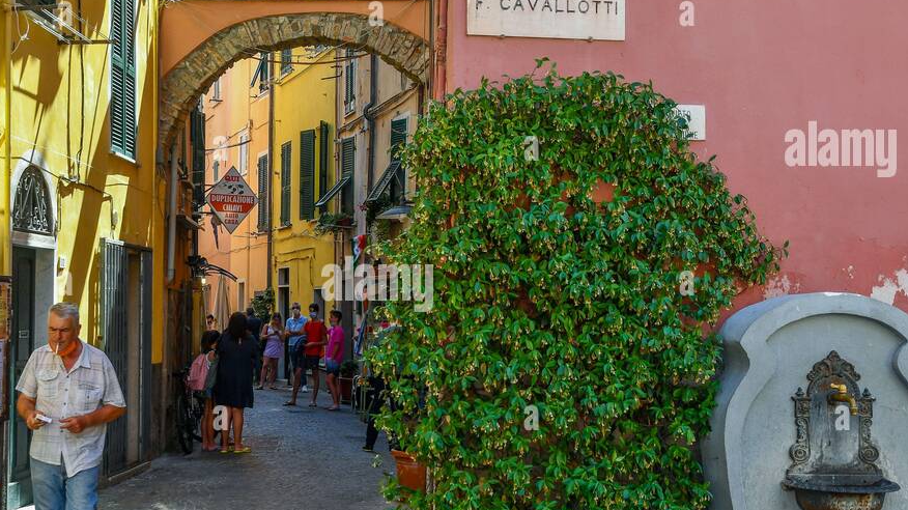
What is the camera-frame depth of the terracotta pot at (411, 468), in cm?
651.6
